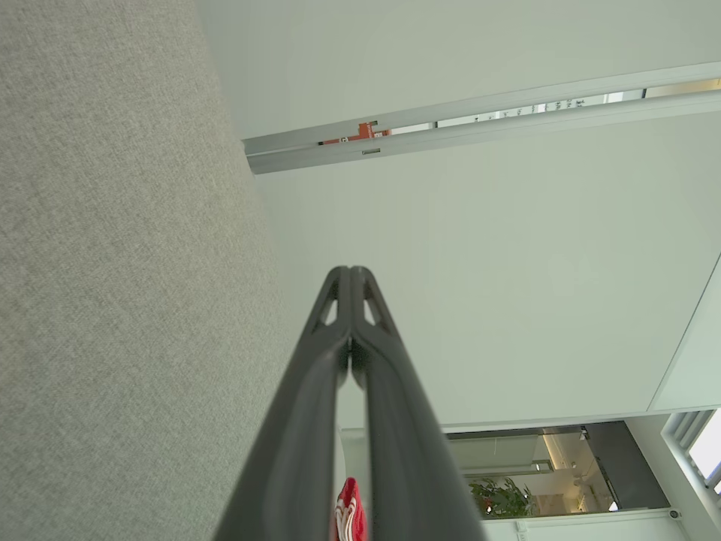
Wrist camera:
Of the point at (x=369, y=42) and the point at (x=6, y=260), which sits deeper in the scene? the point at (x=369, y=42)
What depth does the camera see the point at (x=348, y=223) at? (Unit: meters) 0.793 m
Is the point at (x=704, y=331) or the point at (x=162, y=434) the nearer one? the point at (x=162, y=434)
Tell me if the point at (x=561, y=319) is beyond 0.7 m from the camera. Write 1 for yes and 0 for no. 1
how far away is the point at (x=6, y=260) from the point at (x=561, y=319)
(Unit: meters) 1.003 m
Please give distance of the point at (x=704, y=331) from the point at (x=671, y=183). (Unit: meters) 0.457 m
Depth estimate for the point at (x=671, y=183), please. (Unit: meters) 0.706 m
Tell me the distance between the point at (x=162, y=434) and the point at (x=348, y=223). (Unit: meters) 0.626 m
